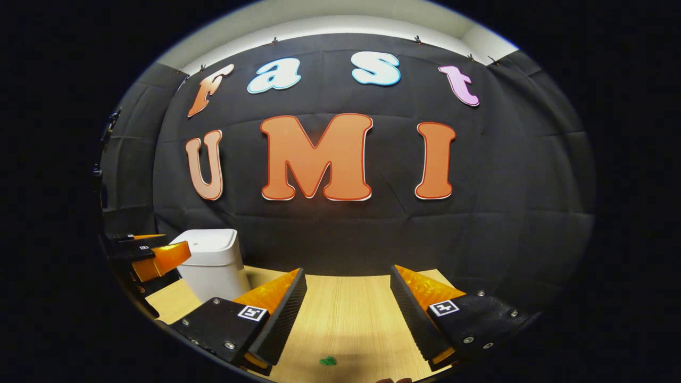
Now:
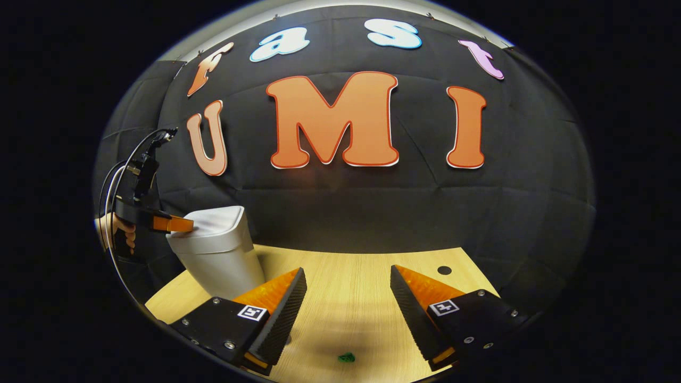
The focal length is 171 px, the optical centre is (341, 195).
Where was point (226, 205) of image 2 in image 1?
[219, 227]
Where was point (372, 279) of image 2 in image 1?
[352, 297]
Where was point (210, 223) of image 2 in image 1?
[206, 241]
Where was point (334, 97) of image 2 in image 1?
[318, 138]
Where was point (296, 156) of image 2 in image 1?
[283, 190]
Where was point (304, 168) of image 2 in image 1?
[290, 201]
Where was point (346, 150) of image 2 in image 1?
[326, 186]
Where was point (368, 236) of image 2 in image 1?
[346, 261]
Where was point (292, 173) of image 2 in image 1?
[280, 204]
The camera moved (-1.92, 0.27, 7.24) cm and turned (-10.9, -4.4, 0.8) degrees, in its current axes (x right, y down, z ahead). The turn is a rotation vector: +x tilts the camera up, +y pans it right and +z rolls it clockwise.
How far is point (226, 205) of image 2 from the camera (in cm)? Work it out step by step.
Match in image 1: (219, 227)
Lens distortion: too large to triangulate
Estimated depth ≈ 55.5 cm
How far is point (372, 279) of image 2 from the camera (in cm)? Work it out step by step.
Match in image 1: (352, 297)
Lens distortion: too large to triangulate
Estimated depth ≈ 44.2 cm
